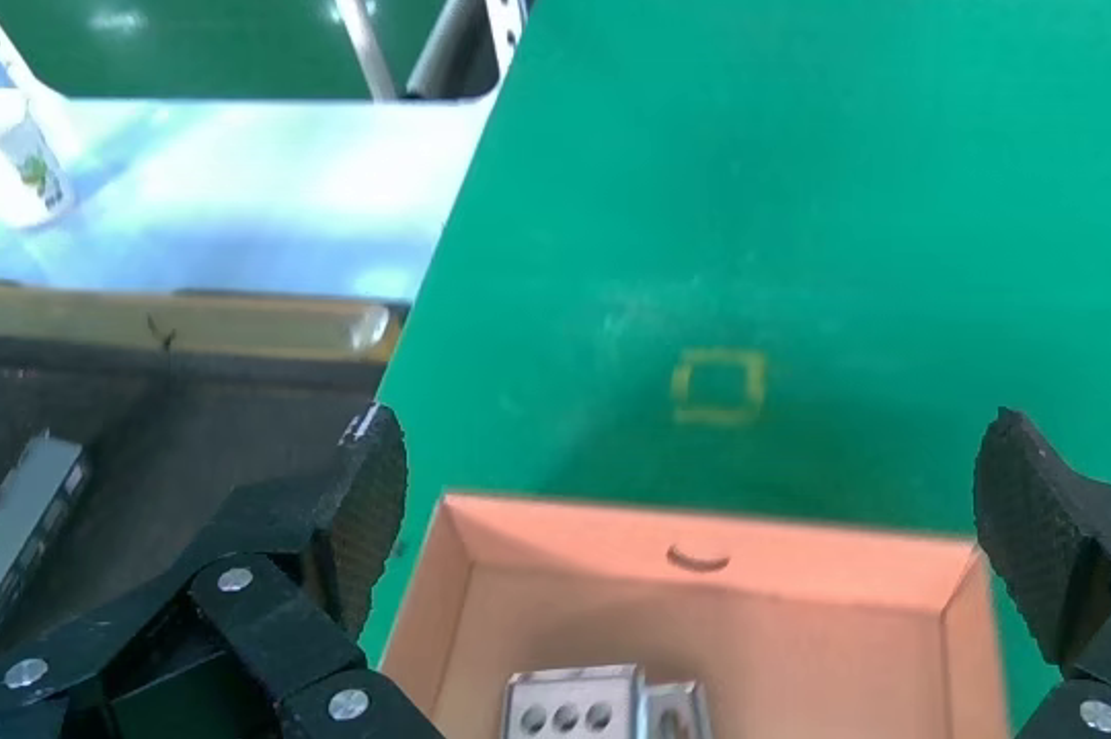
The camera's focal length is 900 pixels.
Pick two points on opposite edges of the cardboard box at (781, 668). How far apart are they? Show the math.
True size: about 18.9 cm
Edges: (390, 639), (1003, 686)
Size in the image = sqrt((1003 - 390)^2 + (686 - 639)^2) = 615 px
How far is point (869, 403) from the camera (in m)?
0.368
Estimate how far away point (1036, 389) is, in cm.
36.6
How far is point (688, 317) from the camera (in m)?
0.403
